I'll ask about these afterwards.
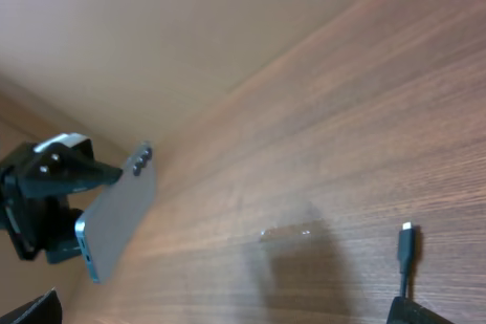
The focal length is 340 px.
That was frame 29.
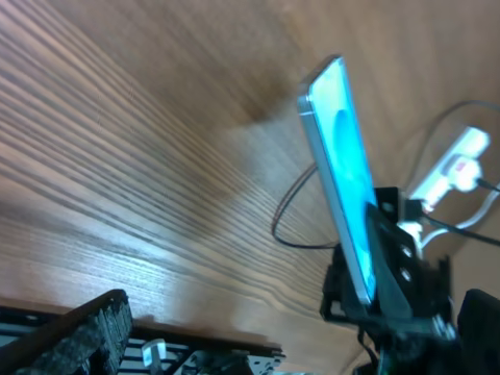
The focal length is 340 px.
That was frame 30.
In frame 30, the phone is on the right.
